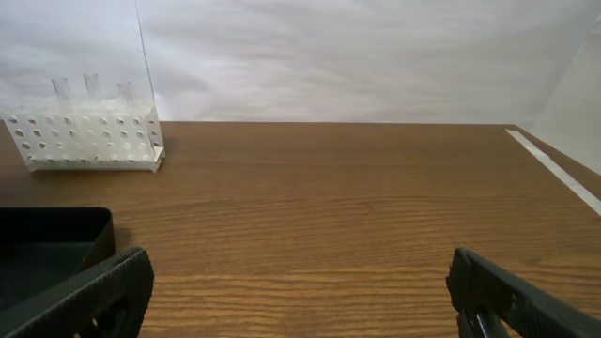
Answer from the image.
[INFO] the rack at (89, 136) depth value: 0.429 m
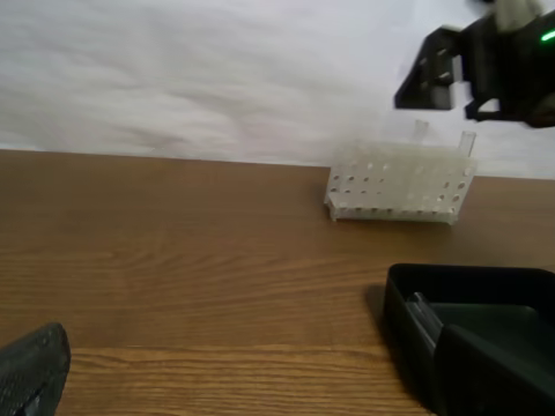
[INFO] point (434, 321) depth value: 0.357 m
